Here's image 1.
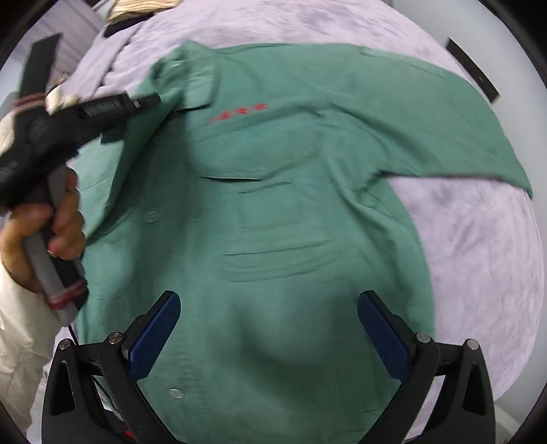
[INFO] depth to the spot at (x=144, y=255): 23 centimeters.
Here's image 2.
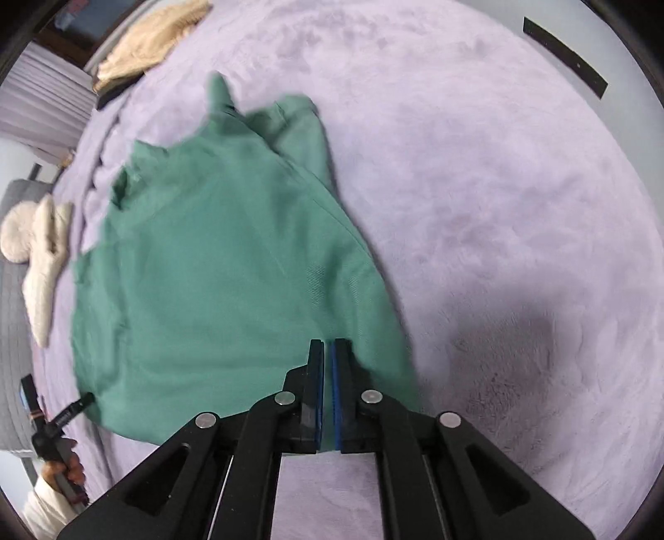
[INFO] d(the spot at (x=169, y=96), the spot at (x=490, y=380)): 58 centimeters.
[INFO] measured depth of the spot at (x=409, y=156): 14 centimeters.
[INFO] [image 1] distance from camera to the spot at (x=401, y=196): 18 centimeters.
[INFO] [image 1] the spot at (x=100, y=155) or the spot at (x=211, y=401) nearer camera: The spot at (x=211, y=401).
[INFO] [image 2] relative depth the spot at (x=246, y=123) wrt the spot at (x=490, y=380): 7 centimeters.
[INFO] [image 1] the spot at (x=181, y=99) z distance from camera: 25 centimeters.
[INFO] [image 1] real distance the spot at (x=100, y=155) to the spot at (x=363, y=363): 50 centimeters.
